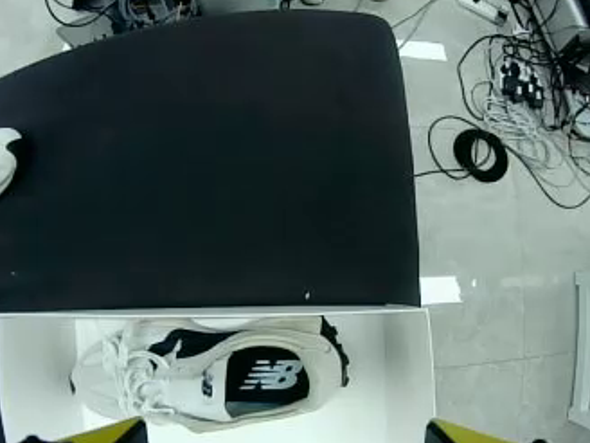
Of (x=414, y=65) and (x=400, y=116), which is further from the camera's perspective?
(x=414, y=65)

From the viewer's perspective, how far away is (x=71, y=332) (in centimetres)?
38.0

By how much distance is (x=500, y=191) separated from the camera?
1186mm

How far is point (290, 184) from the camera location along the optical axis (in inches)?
16.32

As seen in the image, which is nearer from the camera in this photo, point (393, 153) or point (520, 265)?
point (393, 153)

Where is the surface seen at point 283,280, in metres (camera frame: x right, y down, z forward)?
(-0.012, 0.061, 0.394)

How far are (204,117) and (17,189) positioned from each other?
0.29 m

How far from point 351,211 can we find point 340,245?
0.04 meters

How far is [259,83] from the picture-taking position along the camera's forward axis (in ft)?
1.45

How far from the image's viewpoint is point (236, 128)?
1.416ft

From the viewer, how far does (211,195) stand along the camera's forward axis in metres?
0.42

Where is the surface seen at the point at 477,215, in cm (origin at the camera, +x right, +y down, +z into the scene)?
(61.1, -4.0, 117.4)

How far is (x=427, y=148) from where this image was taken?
1224 millimetres

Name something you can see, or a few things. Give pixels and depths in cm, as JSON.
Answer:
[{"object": "inner shoe", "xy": [209, 377], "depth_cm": 27.8}]

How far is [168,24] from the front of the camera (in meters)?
0.47

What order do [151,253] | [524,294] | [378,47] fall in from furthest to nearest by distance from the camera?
1. [524,294]
2. [378,47]
3. [151,253]

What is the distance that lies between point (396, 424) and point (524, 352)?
105.1cm

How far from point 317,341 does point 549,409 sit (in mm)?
1277
